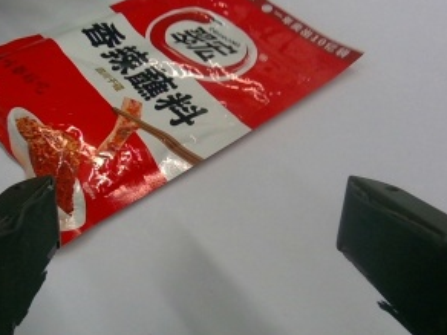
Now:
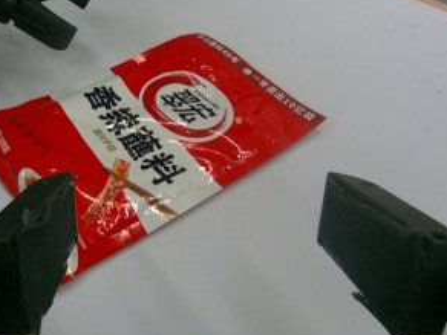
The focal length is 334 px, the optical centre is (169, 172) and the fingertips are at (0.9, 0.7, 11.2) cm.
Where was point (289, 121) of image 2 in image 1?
[320, 58]
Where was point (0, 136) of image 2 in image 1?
out of view
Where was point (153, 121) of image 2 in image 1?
[165, 59]
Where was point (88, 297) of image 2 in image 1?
[97, 259]
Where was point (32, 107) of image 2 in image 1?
[21, 45]
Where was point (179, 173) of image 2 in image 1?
[200, 114]
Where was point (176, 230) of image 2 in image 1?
[202, 178]
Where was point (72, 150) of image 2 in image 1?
[72, 89]
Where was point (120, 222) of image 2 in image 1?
[134, 168]
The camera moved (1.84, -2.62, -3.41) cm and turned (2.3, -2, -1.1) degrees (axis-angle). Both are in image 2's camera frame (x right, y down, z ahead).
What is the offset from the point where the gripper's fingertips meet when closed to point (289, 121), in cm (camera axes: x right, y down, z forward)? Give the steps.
In image 1: (320, 58)
Lens distortion: small
With the camera's turn undone = (320, 58) rotated by (-2.3, 2, 1.1) degrees = (334, 74)
Shift in y = 74 - 121 = -47 px
Pixels from centre = 74 - 172 = -98 px
Depth = (focal length * move down - pixels from centre * move ahead) / shift = (334 * (-2.62) - (-98) * (-3.41)) / (-47) = (-875.08 - 334.18) / (-47) = -1209.26 / (-47) = 25.7 cm
Right of the camera = (x - centre x) * depth / focal length = (289 - 169) * 25.7 / 334 = 9.2 cm
Down from the camera = (y - centre y) * depth / focal length = (121 - 172) * 25.7 / 334 = -3.9 cm
Offset = (right, down, depth) - fingertips = (9.2, -3.9, 25.7) - (0.9, 0.7, 11.2) = (8.3, -4.6, 14.5) cm
Would closing now pinch that exact spot? no
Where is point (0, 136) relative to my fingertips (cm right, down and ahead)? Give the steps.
In image 1: out of view, so can't triangulate
Depth ≈ 23.7 cm
Right of the camera = (x - centre x) * depth / focal length = (0 - 169) * 23.7 / 334 = -12.0 cm
Down from the camera = (y - centre y) * depth / focal length = (136 - 172) * 23.7 / 334 = -2.6 cm
Offset = (right, down, depth) - fingertips = (-12.0, -2.6, 23.7) - (0.9, 0.7, 11.2) = (-12.9, -3.3, 12.5) cm
Would closing now pinch that exact spot? no
